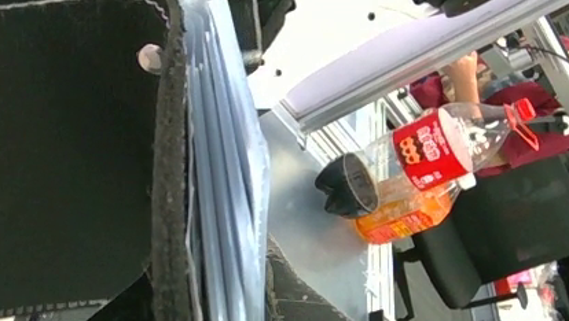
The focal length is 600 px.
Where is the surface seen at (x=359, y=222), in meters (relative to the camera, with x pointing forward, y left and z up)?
(1.038, -0.125, -0.107)

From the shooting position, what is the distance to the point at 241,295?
8.4cm

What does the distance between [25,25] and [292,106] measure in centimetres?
92.0

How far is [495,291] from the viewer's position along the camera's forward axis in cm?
329.8

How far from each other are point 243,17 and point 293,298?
12.6 cm

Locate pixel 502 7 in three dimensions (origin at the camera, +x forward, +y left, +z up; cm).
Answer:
(87.7, -30.6, 21.7)

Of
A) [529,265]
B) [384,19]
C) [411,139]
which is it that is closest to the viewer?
[384,19]

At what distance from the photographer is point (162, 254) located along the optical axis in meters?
0.07

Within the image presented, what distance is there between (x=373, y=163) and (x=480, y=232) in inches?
83.96

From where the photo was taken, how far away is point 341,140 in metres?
1.15

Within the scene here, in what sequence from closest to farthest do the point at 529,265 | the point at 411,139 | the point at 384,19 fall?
the point at 384,19 < the point at 411,139 < the point at 529,265

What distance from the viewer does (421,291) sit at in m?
3.42

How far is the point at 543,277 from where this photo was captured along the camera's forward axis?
401.6 centimetres

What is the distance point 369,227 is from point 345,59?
0.937 feet

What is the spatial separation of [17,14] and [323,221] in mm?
879

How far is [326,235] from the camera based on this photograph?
3.109 ft

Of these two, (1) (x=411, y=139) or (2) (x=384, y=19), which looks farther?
(1) (x=411, y=139)

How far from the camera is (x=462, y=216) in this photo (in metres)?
2.98

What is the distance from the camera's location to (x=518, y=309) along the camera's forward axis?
12.410 feet

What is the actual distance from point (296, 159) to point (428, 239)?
178.3 cm

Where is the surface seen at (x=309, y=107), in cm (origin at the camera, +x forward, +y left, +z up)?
(101.7, -4.0, 8.9)
